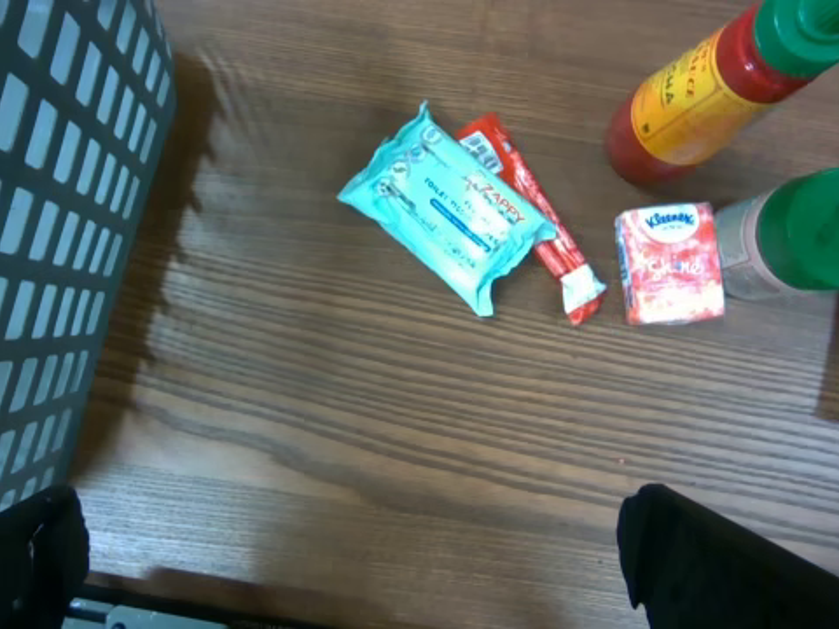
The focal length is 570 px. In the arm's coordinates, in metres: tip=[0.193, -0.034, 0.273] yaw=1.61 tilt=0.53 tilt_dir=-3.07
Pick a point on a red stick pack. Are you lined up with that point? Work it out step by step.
Red stick pack: at (486, 138)
Where the gripper would land: (367, 395)
Offset right in the picture: about 0.079 m
Offset up in the picture: about 0.174 m
Picture right, in the arm's axes = (cos(yaw), sin(yaw)) = (cos(1.61), sin(1.61)) = (-0.039, 0.999)
Picture up, in the arm's axes = (-sin(yaw), cos(yaw)) = (-0.999, -0.039)
Move = offset right * picture right + offset up * picture up = 0.079 * (-0.039, 0.999) + 0.174 * (-0.999, -0.039) = (-0.177, 0.072) m
Target = tip + move = (0.193, -0.034) + (-0.177, 0.072) = (0.016, 0.038) m
Length of the move = sqrt((-0.177)^2 + 0.072^2) = 0.191 m
Lined up (within 0.02 m)? 0.191 >= 0.02, so no
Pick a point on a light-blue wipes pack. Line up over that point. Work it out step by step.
Light-blue wipes pack: at (423, 191)
Where the gripper would land: (367, 395)
Offset right in the picture: about 0.035 m
Offset up in the picture: about 0.131 m
Picture right, in the arm's axes = (cos(yaw), sin(yaw)) = (cos(1.61), sin(1.61)) = (-0.039, 0.999)
Picture up, in the arm's axes = (-sin(yaw), cos(yaw)) = (-0.999, -0.039)
Move = offset right * picture right + offset up * picture up = 0.035 * (-0.039, 0.999) + 0.131 * (-0.999, -0.039) = (-0.132, 0.030) m
Target = tip + move = (0.193, -0.034) + (-0.132, 0.030) = (0.061, -0.004) m
Length of the move = sqrt((-0.132)^2 + 0.030^2) = 0.135 m
Already lined up (within 0.02 m)? 0.135 >= 0.02, so no
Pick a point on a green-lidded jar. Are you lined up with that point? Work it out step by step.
Green-lidded jar: at (817, 236)
Where the gripper would land: (367, 395)
Offset right in the picture: about 0.239 m
Offset up in the picture: about 0.093 m
Picture right, in the arm's axes = (cos(yaw), sin(yaw)) = (cos(1.61), sin(1.61)) = (-0.039, 0.999)
Picture up, in the arm's axes = (-sin(yaw), cos(yaw)) = (-0.999, -0.039)
Move = offset right * picture right + offset up * picture up = 0.239 * (-0.039, 0.999) + 0.093 * (-0.999, -0.039) = (-0.102, 0.235) m
Target = tip + move = (0.193, -0.034) + (-0.102, 0.235) = (0.091, 0.201) m
Length of the move = sqrt((-0.102)^2 + 0.235^2) = 0.256 m
Lined up (within 0.02 m)? 0.256 >= 0.02, so no
